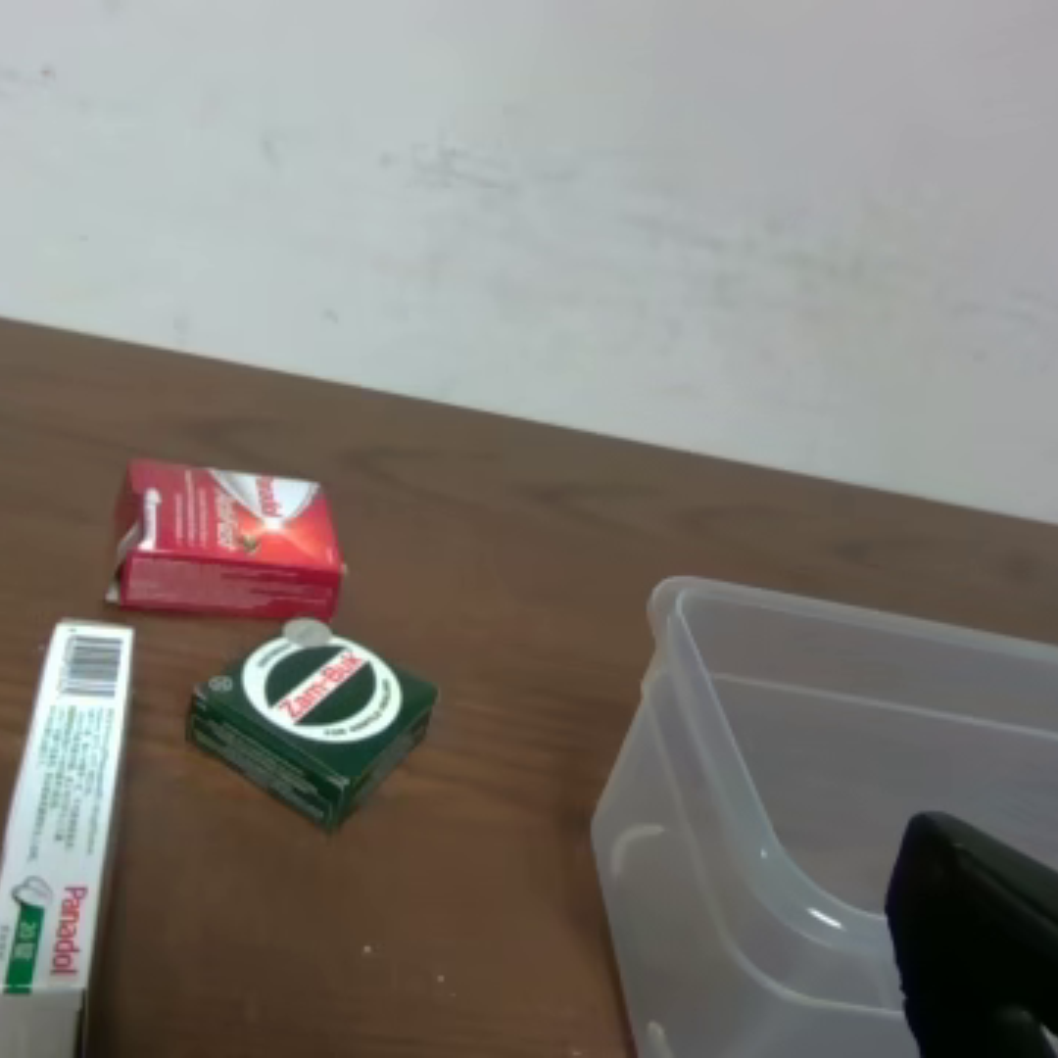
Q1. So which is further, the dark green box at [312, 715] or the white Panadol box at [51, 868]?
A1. the dark green box

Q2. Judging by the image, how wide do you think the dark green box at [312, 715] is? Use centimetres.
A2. 6.4 cm

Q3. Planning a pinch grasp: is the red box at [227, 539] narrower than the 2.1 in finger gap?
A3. nope

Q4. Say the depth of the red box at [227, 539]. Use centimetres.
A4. 38.5 cm

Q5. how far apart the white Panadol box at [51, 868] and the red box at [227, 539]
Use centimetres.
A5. 18.1 cm

